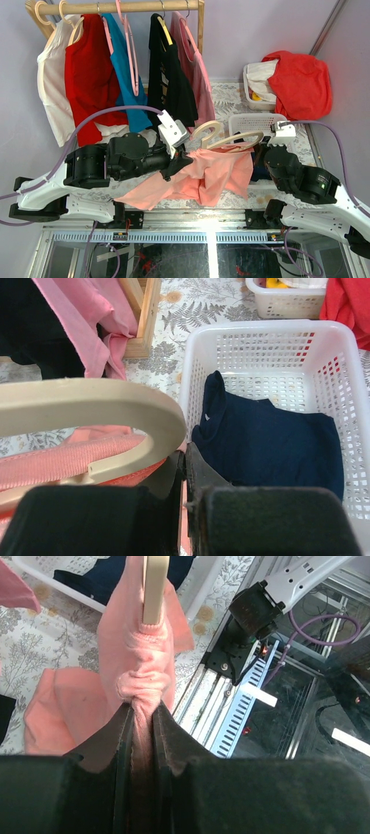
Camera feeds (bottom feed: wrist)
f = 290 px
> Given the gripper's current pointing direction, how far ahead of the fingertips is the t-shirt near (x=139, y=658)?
Approximately 0.7cm.
